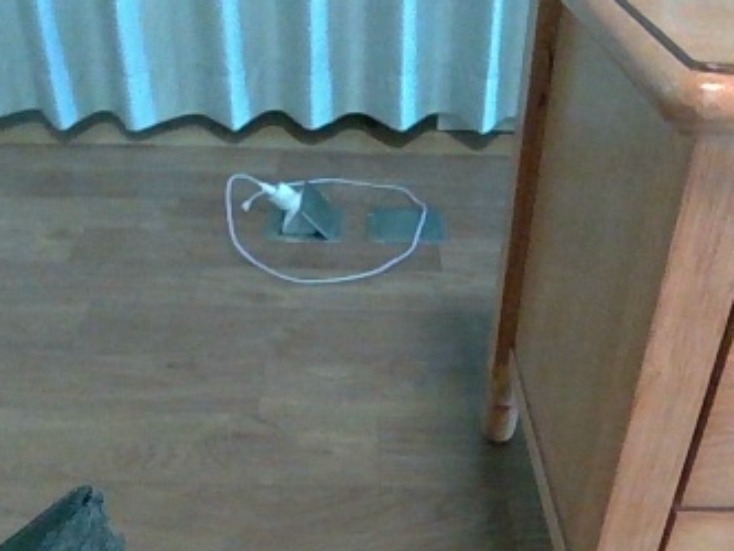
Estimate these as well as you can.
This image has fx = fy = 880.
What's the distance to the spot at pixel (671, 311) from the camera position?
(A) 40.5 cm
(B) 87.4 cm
(A) 40.5 cm
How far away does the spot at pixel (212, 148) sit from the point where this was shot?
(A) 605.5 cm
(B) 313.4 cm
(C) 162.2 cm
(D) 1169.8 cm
(C) 162.2 cm
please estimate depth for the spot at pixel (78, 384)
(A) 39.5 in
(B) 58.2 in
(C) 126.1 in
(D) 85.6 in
(A) 39.5 in
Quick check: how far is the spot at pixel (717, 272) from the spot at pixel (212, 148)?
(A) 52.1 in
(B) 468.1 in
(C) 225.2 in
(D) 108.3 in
(A) 52.1 in
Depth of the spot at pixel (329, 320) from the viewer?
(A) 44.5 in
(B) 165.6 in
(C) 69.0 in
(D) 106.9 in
(A) 44.5 in
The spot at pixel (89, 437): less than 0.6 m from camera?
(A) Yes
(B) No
(B) No
